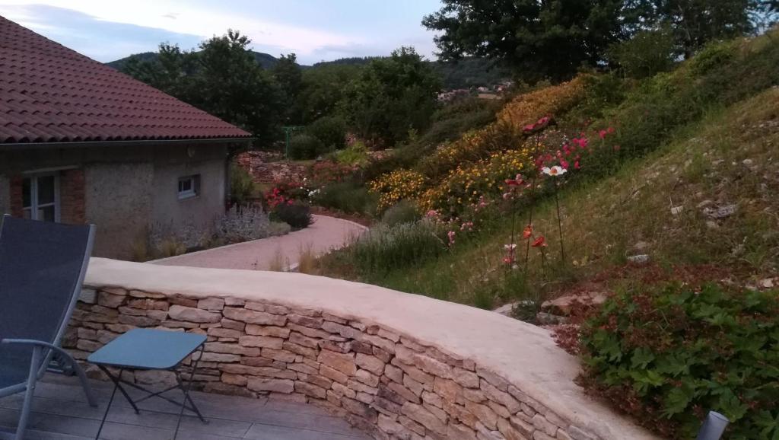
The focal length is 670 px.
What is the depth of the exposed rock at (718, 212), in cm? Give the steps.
Endpoints: (704, 214), (737, 208)
Physical size ≈ 28.2 cm
Size in the image = √((737 - 704)² + (214 - 208)²) = 34 px
Depth = focal length × physical size / size in the image = 670 × 28.2 / 34 = 555.7 cm
